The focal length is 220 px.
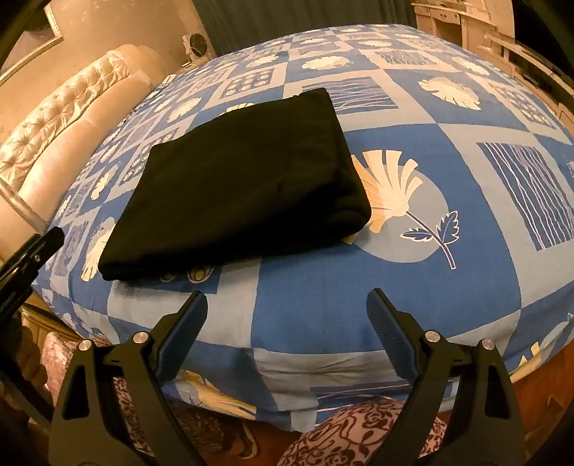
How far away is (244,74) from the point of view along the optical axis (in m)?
0.593

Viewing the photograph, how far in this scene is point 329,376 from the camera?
14.1 cm

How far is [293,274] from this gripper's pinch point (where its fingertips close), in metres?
0.050

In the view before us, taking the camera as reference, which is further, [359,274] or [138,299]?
[138,299]

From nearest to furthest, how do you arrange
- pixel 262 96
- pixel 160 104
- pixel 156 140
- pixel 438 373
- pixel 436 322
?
pixel 438 373
pixel 436 322
pixel 262 96
pixel 156 140
pixel 160 104

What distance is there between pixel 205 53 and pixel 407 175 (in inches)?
118.78

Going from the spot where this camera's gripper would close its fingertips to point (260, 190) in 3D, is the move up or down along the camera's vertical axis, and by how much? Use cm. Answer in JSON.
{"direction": "up", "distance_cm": 6.8}

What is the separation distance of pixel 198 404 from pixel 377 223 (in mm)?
325

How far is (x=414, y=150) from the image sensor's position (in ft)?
0.711

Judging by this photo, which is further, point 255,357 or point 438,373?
point 255,357

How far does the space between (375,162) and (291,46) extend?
36.93 inches

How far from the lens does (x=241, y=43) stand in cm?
206.3

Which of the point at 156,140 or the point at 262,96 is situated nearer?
the point at 262,96

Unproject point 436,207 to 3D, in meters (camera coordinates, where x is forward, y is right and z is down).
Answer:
(0.173, 0.140, -0.023)

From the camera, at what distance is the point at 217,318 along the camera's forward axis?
17.3 centimetres

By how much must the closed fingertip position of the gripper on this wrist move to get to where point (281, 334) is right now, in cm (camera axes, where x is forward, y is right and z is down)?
(2.4, -0.6, 4.1)

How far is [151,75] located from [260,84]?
1481 millimetres

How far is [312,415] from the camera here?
0.179m

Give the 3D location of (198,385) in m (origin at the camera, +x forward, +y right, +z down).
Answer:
(0.213, -0.113, 0.195)

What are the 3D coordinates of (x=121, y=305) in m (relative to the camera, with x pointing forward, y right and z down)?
(0.212, -0.213, 0.094)

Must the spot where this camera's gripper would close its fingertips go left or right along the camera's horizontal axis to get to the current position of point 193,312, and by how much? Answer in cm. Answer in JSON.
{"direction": "left", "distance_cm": 4.6}

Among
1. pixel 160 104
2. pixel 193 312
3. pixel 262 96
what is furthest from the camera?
pixel 160 104

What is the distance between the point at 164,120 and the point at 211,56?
2491 mm

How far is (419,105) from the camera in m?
0.262

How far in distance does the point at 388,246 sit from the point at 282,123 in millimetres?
156

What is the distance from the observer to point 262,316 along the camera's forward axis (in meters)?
0.164

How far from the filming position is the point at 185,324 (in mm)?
83
